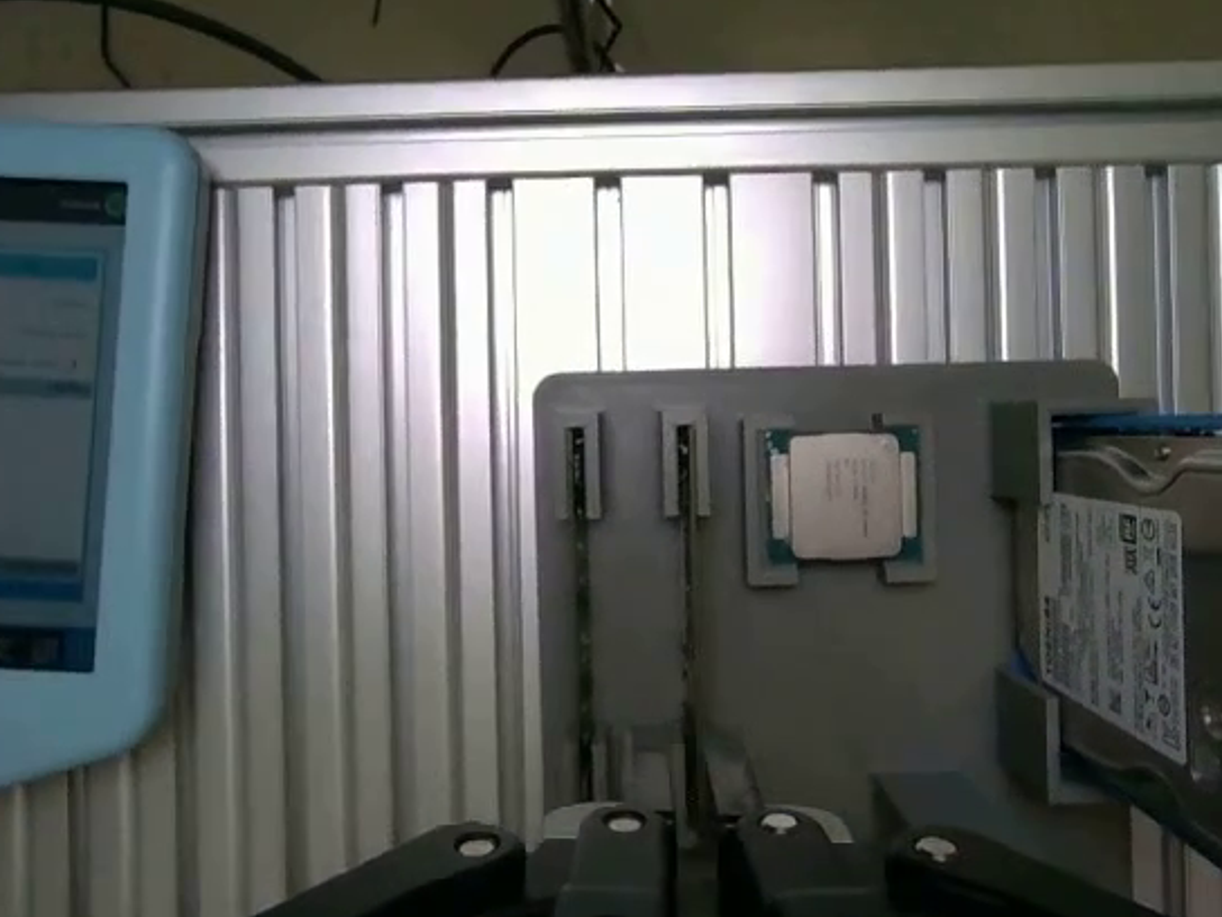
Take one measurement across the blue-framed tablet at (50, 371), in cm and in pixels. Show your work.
Real size ≈ 21.3 cm
Endpoints: (50, 126), (50, 769)
Size in pixels = 769 - 126 = 643 px
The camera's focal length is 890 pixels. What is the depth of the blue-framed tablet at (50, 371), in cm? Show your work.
Distance from the camera = focal length * real size / size in pixels = 890 * 21.3 / 643 = 29.5 cm
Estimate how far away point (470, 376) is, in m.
0.325
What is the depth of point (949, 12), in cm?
123.9
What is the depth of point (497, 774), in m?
0.322
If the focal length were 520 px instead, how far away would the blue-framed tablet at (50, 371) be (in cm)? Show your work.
Distance from the camera = focal length * real size / size in pixels = 520 * 21.3 / 643 = 17.2 cm
